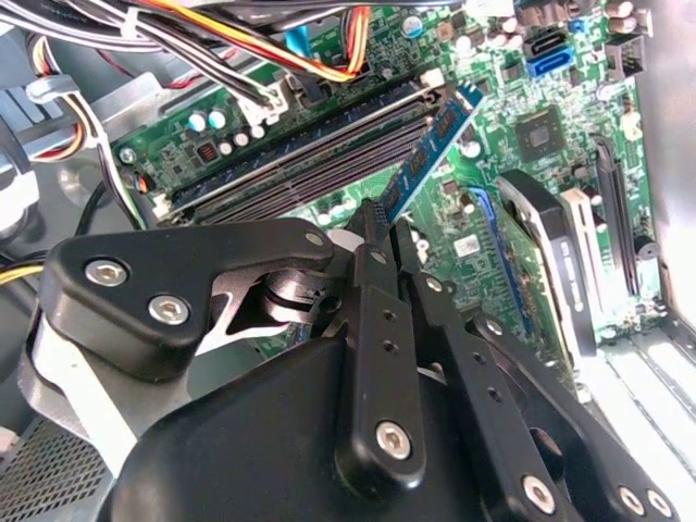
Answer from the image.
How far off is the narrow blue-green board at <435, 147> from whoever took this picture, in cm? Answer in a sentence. In this image, the depth of the narrow blue-green board at <435, 147> is roughly 14.6 centimetres.
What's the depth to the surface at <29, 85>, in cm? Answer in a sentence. In this image, the depth of the surface at <29, 85> is roughly 16.8 centimetres.
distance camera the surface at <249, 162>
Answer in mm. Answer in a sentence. The camera sees the surface at <249, 162> at a depth of 201 millimetres.
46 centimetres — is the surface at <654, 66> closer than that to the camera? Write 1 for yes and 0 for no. 1
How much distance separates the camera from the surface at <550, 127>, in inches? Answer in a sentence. From the lens, the surface at <550, 127> is about 8.3 inches away.
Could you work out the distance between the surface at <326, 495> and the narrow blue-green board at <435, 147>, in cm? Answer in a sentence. The narrow blue-green board at <435, 147> lies at a distance from the surface at <326, 495> of about 11.6 centimetres.
